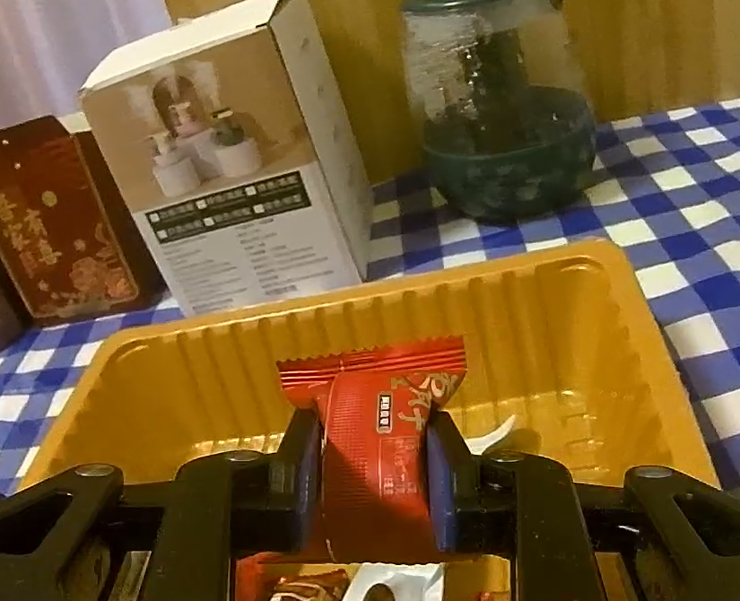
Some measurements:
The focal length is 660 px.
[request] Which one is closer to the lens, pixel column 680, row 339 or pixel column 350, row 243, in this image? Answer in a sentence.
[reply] That would be pixel column 680, row 339.
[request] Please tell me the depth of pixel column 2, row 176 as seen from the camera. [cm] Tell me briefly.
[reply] Estimated at 43.7 cm.
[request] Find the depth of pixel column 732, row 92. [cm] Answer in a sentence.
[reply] It's 52.9 cm away.
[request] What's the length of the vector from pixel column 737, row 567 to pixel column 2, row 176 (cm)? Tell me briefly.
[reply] Close to 50.2 cm.
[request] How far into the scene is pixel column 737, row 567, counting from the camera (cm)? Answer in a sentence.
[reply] Its depth is about 6.2 cm.
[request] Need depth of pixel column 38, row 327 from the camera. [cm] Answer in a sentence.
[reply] It's roughly 51.8 cm from the lens.
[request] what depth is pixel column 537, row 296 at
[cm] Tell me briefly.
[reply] Approximately 30.2 cm.
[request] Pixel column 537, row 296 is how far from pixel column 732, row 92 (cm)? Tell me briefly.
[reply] Approximately 38.8 cm.
